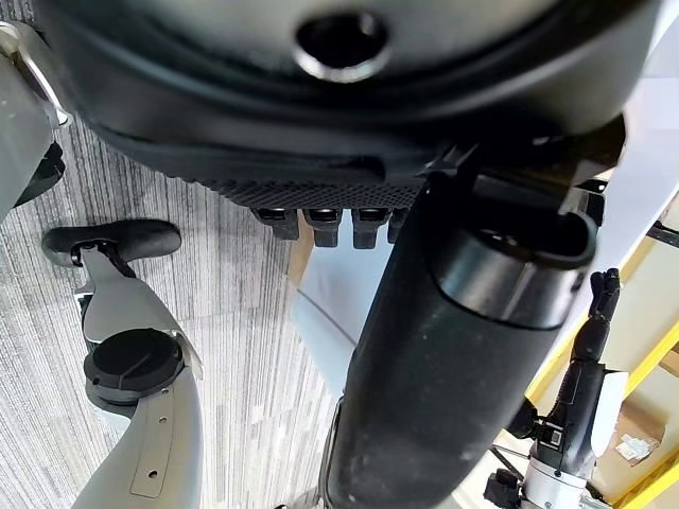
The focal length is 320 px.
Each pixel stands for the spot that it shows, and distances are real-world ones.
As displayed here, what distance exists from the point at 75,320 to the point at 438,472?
2.619 feet

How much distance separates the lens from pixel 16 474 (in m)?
0.73

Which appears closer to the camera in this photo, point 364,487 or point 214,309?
point 364,487

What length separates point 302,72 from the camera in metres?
0.04

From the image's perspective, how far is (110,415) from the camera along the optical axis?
0.29m

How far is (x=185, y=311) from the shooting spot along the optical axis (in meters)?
0.71

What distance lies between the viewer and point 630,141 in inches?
18.95

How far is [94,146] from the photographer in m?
0.51

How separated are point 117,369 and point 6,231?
0.45 metres

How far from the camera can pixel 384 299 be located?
0.07 m

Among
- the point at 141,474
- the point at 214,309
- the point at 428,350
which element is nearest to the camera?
the point at 428,350

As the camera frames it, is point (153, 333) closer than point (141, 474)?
No

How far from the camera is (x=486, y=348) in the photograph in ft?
0.20

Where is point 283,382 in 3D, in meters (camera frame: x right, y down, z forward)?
(-0.229, 0.364, 1.018)

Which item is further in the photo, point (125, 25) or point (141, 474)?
point (141, 474)

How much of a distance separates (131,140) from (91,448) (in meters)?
1.09

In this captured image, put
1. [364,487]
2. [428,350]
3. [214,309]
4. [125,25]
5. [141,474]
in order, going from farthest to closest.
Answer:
[214,309], [141,474], [364,487], [428,350], [125,25]

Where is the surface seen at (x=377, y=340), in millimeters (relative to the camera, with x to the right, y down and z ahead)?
(5, 16, 71)

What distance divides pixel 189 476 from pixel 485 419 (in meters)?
0.26

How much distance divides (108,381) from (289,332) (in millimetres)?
651

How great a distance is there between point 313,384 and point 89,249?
0.81m

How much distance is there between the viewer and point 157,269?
643 millimetres

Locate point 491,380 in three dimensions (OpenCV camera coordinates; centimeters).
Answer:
(2.7, 2.2, 6.4)
